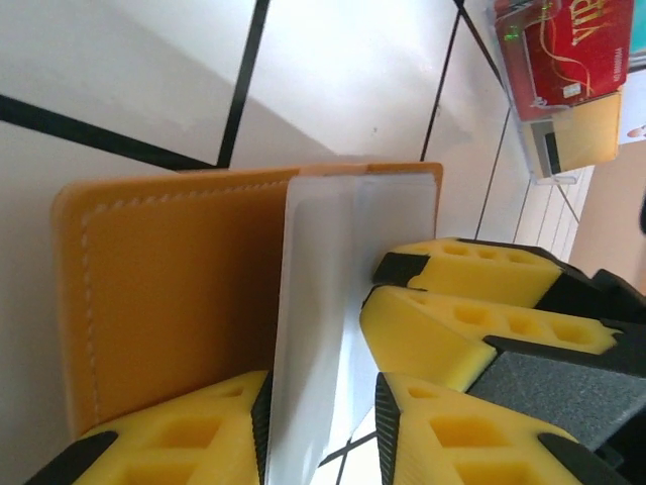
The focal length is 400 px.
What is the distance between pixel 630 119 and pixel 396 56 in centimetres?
23.4

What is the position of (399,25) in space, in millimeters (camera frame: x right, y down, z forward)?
(27, -76, 138)

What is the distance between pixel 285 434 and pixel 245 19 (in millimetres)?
100

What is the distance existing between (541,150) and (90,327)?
0.312 metres

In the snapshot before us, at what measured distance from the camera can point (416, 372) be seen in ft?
0.351

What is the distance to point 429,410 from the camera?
0.232ft

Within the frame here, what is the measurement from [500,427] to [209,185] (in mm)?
69

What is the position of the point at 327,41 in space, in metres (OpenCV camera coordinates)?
(0.002, -0.058, 0.113)

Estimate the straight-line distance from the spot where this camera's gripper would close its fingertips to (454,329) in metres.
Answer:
0.035

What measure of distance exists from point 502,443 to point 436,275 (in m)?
0.083

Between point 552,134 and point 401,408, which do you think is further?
point 552,134

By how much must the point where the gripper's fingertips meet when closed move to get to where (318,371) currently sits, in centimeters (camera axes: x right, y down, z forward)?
(-0.2, 0.2, 2.1)

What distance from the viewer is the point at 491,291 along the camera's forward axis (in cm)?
14.3

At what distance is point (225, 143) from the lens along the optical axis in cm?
9.5

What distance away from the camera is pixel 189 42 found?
82 mm

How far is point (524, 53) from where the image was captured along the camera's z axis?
207 millimetres

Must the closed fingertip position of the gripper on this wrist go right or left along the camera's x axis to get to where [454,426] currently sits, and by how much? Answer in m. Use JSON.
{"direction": "right", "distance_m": 0.022}

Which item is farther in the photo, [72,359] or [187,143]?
[187,143]

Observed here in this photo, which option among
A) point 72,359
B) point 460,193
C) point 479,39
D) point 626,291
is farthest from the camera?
point 460,193

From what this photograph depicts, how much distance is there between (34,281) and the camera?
0.070 m

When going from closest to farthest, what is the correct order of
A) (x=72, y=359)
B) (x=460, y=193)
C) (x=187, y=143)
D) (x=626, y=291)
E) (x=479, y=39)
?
(x=72, y=359) → (x=187, y=143) → (x=626, y=291) → (x=479, y=39) → (x=460, y=193)

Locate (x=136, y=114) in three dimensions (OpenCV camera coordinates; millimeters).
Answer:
(-36, -25, 78)

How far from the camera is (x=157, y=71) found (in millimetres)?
79

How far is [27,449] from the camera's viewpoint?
7.6 cm

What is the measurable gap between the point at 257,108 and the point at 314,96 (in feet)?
0.072

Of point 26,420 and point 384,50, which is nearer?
point 26,420

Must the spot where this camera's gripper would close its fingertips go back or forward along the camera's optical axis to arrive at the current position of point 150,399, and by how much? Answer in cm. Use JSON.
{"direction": "back", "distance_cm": 1.8}
